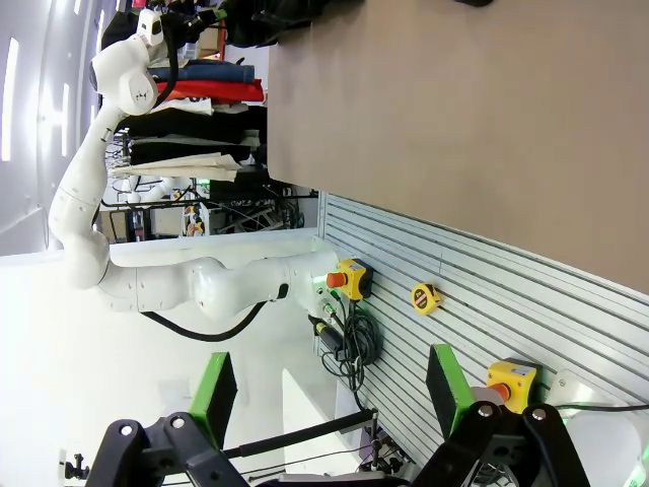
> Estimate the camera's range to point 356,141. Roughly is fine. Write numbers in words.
sixty-four centimetres
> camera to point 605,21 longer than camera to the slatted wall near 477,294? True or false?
false
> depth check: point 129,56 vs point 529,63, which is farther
point 129,56
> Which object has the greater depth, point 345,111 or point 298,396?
point 298,396
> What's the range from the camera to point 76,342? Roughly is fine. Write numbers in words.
one hundred fifty-seven centimetres
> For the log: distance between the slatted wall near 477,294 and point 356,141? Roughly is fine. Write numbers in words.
thirty-four centimetres
